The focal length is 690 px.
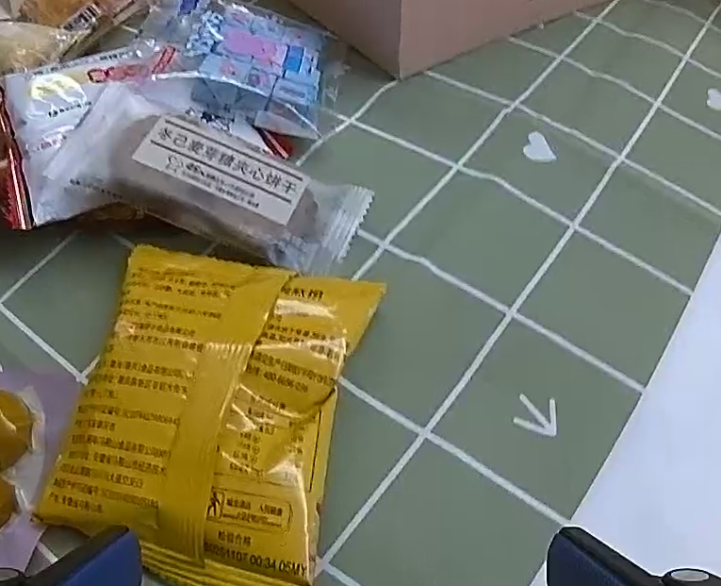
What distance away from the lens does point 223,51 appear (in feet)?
0.871

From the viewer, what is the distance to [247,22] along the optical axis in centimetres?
28.3

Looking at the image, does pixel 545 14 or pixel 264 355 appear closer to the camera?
pixel 264 355

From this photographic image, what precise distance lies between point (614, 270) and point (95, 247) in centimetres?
18.4

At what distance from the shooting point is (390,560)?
6.91 inches

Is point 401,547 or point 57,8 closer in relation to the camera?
point 401,547

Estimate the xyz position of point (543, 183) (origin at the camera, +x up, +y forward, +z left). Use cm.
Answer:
(4.2, 25.6, -6.8)

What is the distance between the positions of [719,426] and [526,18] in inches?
8.30

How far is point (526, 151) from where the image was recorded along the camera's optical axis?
0.874 ft

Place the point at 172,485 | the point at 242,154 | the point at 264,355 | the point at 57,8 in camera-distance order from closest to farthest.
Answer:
1. the point at 172,485
2. the point at 264,355
3. the point at 242,154
4. the point at 57,8

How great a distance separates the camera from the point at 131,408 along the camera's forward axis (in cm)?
18.3

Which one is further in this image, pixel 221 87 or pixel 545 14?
pixel 545 14

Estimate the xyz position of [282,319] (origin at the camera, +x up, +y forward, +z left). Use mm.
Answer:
(-7, 202, 22)

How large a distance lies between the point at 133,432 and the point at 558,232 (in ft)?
0.515

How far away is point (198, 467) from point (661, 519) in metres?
0.129

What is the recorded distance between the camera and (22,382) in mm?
209

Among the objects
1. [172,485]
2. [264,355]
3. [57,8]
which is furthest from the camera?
[57,8]

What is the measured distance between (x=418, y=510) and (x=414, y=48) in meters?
0.193

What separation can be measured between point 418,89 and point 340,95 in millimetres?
33

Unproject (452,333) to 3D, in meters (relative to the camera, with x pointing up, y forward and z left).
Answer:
(-0.012, 0.218, -0.029)

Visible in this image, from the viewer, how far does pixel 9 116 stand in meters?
0.237

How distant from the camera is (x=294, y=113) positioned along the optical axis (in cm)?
26.0

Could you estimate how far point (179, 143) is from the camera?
0.232 meters
